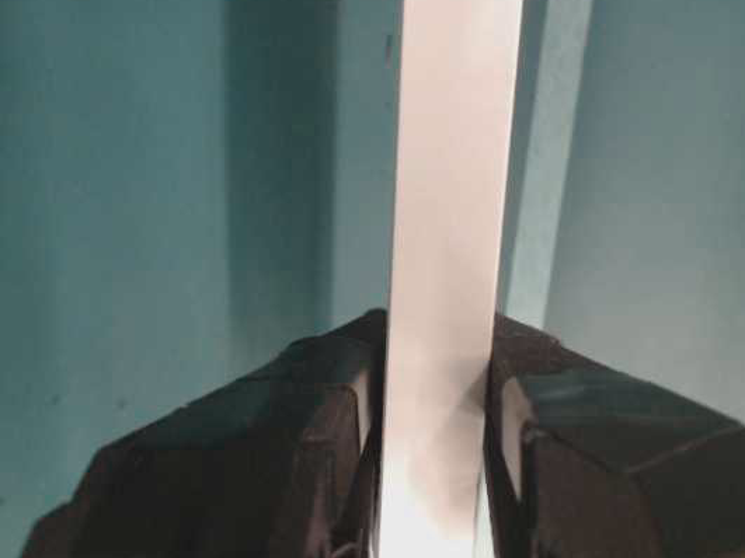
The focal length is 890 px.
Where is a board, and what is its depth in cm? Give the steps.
Location: (458, 140)
Opposite edges: (391, 271), (498, 276)
Size in the image = √((498 - 391)² + (276 - 271)²) = 107 px
Real size ≈ 1.5 cm
Depth = focal length × real size / size in the image = 890 × 1.5 / 107 = 12.5 cm
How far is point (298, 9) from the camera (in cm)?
24.8
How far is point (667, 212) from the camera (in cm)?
26.7
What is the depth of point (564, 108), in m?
0.26
